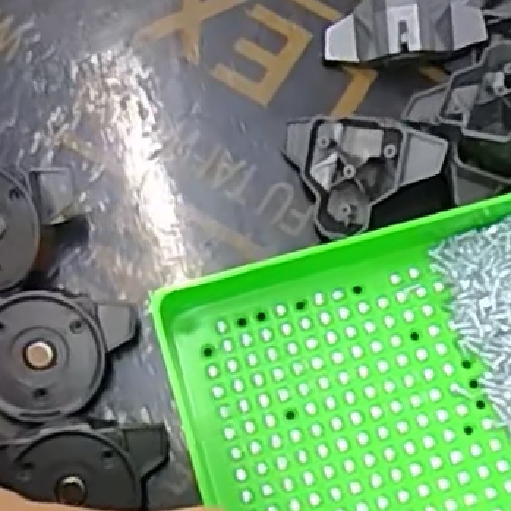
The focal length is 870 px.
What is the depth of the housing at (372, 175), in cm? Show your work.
Edge pixels: (283, 151), (448, 151)
True span: about 6.0 cm
Span in pixels = 448 - 283 = 165 px
Distance = focal length * true span / span in pixels = 870 * 6.0 / 165 = 31.6 cm
